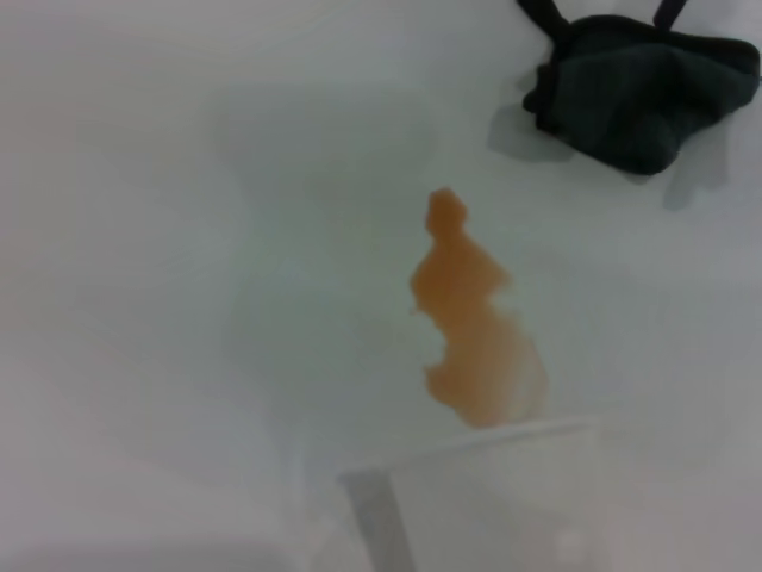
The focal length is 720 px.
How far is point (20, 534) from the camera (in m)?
0.247
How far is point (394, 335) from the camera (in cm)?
29.7
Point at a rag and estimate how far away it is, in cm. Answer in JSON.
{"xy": [638, 101], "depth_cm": 34.2}
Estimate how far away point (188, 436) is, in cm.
26.9
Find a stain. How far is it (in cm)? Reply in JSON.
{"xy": [469, 316], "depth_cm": 30.5}
